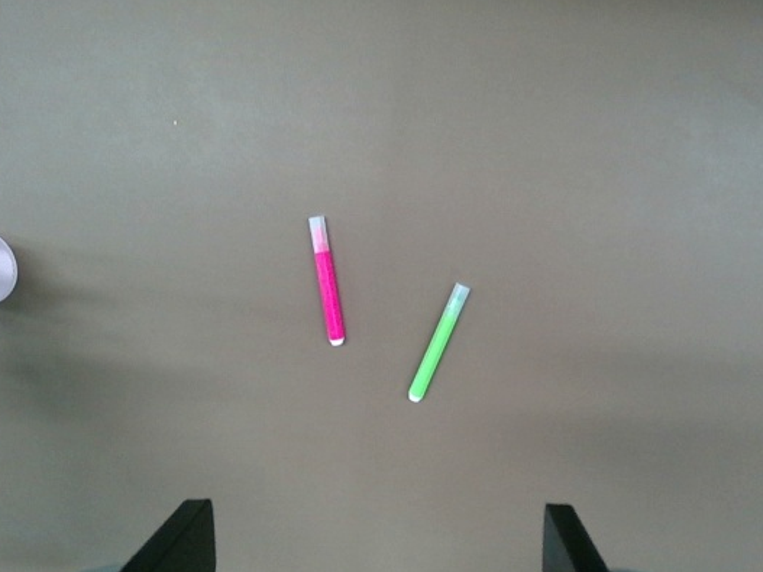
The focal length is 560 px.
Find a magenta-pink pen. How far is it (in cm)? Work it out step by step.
Position in the image: (317, 223)
Edges: (316, 216), (337, 344)
Span in the image = sqrt((337 - 316)**2 + (344 - 216)**2) = 130 px
True span ~ 13.3 cm
Depth = focal length * true span / span in the image = 560 * 13.3 / 130 = 57.3 cm
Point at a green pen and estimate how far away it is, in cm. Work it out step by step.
Position in the image: (452, 312)
Edges: (412, 401), (463, 286)
Span in the image = sqrt((463 - 412)**2 + (401 - 286)**2) = 126 px
True span ~ 13.4 cm
Depth = focal length * true span / span in the image = 560 * 13.4 / 126 = 59.6 cm
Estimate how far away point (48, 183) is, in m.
0.570
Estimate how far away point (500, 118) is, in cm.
54.8
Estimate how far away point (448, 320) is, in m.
0.574
